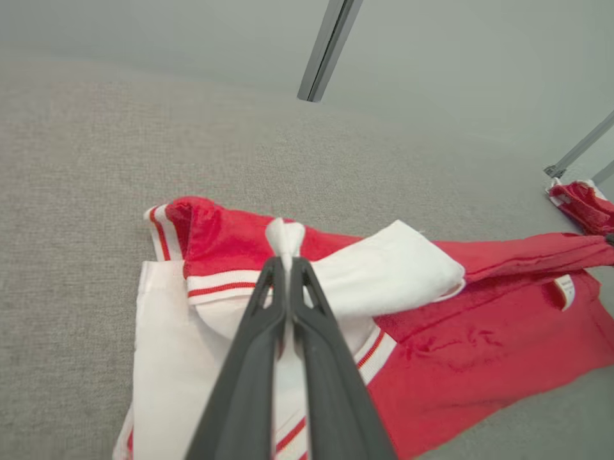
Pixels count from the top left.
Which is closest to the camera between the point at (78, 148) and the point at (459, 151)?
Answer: the point at (78, 148)
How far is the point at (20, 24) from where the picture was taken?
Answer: 19.3 inches
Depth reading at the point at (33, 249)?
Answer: 6.6 inches
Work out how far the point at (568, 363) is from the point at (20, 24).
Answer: 34.2 inches
